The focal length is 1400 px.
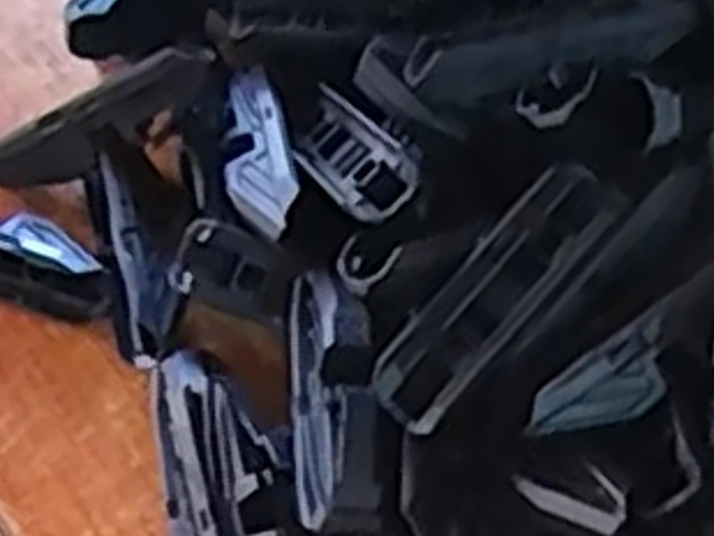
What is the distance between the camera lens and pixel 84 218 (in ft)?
1.345

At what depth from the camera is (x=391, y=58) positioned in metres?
0.364

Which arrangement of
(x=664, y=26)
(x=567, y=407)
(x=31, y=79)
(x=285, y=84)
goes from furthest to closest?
(x=31, y=79) > (x=285, y=84) > (x=664, y=26) > (x=567, y=407)

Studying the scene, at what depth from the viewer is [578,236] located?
1.090 ft

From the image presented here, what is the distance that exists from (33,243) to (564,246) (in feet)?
0.473

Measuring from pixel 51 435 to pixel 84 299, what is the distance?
0.039 m

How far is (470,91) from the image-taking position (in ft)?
1.156

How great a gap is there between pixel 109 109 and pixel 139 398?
81mm

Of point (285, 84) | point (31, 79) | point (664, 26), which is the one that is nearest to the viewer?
point (664, 26)

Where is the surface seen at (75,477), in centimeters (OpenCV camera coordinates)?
(-7.2, 5.3, 36.8)

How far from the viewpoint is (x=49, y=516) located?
0.363 m

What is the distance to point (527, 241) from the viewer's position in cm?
33.6

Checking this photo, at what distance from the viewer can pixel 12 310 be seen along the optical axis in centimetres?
39.0

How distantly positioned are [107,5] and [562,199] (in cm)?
14.9

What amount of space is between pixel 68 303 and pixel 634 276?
155mm

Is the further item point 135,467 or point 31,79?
point 31,79

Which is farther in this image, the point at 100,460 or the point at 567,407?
the point at 100,460

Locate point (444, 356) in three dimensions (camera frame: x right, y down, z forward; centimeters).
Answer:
(2.1, 2.1, 33.0)

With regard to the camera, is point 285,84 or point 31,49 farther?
point 31,49

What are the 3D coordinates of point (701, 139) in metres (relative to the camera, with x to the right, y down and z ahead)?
(0.084, -0.031, 0.337)

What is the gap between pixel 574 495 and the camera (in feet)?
1.046

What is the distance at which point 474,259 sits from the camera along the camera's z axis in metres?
0.334
